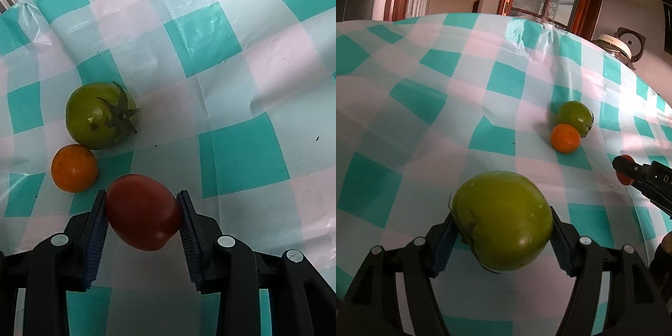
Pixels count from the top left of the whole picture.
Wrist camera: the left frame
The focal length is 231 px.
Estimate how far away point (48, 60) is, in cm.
25.3
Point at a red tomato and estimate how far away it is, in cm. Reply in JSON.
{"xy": [143, 211], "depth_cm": 10.0}
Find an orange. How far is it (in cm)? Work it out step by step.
Pixel: (75, 168)
Edge pixels: (74, 144), (74, 193)
Span in pixels = 193 − 144 = 49 px
Real span ≈ 4.0 cm
Depth = focal length × real span ÷ span in pixels = 231 × 4.0 ÷ 49 = 18.9 cm
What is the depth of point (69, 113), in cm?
18.9
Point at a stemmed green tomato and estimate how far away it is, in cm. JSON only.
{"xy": [100, 116], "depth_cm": 18.0}
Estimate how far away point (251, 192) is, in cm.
12.3
